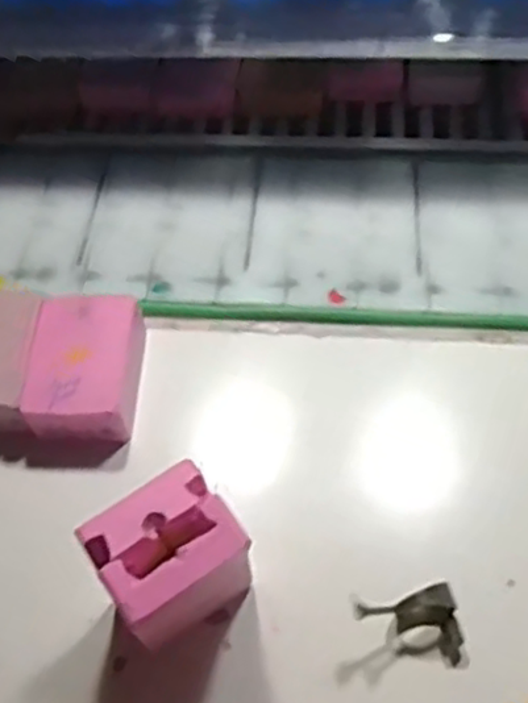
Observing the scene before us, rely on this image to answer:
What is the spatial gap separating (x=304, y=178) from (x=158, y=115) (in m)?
0.114

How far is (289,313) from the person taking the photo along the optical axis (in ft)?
1.470

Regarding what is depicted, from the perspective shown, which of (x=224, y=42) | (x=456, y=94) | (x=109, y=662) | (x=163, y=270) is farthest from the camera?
(x=456, y=94)

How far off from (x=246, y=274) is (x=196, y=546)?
186mm

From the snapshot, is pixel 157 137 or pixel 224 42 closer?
pixel 224 42

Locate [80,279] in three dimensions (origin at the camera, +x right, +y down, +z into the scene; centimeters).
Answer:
(-10.3, -4.1, 46.3)

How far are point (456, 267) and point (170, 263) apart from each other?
15.9 centimetres

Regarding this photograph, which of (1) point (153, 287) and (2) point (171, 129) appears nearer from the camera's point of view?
(1) point (153, 287)

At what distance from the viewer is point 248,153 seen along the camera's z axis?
51.4 centimetres

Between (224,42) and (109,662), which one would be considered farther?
(224,42)

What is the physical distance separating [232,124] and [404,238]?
147mm

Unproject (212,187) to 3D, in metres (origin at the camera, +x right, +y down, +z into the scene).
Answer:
(-0.031, -0.100, 0.497)

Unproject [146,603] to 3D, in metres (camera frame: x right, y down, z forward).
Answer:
(-0.042, 0.090, 0.307)

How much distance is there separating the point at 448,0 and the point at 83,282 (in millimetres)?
250

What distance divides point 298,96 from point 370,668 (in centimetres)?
34.2

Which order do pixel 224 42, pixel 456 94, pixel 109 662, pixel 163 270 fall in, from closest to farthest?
pixel 109 662 < pixel 224 42 < pixel 163 270 < pixel 456 94

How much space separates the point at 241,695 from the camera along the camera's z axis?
14.04 inches

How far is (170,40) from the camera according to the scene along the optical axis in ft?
1.379

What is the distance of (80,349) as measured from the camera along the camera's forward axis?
40.8 cm

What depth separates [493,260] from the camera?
457mm

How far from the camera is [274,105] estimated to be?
529 millimetres

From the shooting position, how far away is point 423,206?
482 millimetres

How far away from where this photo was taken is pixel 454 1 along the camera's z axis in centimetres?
42.2
